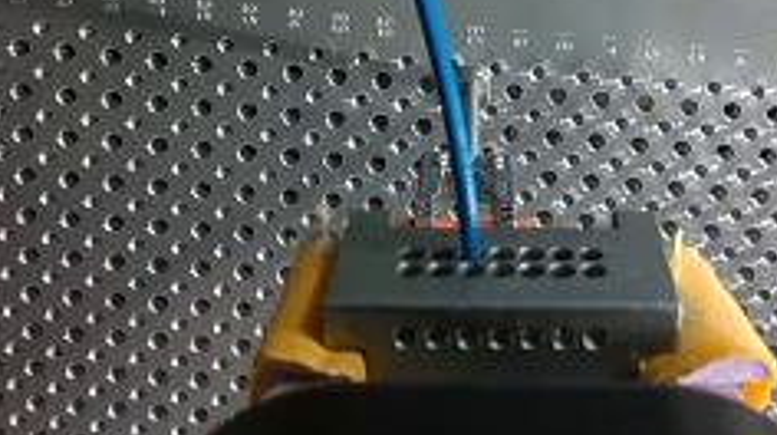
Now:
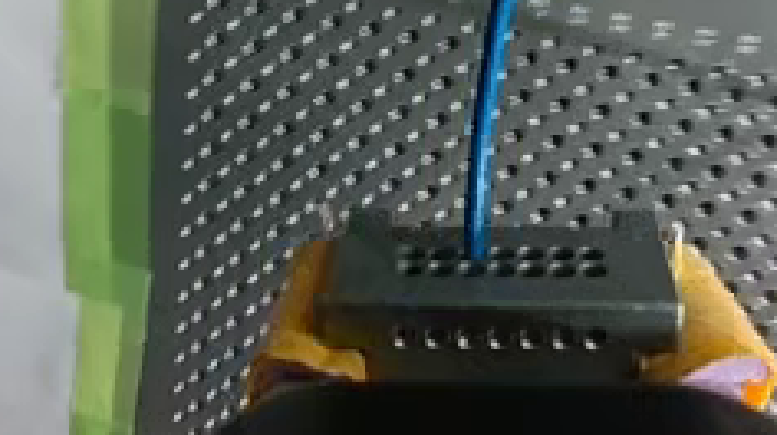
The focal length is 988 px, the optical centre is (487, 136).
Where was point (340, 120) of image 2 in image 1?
out of view
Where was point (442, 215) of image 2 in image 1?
[91, 243]
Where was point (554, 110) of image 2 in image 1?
[195, 114]
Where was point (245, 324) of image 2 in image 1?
out of view
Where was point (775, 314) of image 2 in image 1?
hidden
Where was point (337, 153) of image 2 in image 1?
out of view
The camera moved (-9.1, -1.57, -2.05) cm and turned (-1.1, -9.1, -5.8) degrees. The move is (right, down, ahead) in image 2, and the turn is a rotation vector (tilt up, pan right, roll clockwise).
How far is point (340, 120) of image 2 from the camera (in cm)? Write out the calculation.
Same point in image 1: out of view, so can't triangulate
Depth by eye ≈ 51.0 cm
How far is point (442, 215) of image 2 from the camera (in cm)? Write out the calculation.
Same point in image 1: (91, 243)
Lens distortion: small
Corrected for the turn = (91, 243) rotated by (1.1, 9.1, 5.8) degrees = (257, 188)
Parallax in x = 257 - 442 = -185 px
Pixels from centre = 257 - 487 = -230 px
Depth = (focal length * move right - pixels from centre * move ahead) / parallax = (988 * (-9.1) - (-230) * (-2.05)) / (-185) = (-8990.8 - 471.5) / (-185) = -9462.3 / (-185) = 51.1 cm
